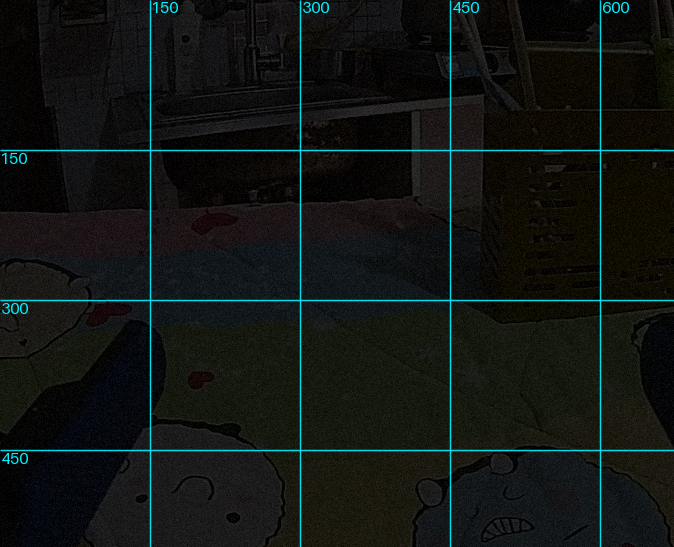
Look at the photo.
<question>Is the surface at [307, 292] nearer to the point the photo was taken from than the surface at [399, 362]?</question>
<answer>No</answer>
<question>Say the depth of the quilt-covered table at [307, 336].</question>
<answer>13.2 inches</answer>
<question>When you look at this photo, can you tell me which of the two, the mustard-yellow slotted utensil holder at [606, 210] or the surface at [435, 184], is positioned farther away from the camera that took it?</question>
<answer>The surface at [435, 184]</answer>
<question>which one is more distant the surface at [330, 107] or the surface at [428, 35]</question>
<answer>The surface at [428, 35]</answer>
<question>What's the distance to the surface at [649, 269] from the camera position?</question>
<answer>12.8 inches</answer>
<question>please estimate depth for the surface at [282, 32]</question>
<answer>60.3 inches</answer>
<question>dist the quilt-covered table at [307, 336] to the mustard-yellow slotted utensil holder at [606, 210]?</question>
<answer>7.5 inches</answer>
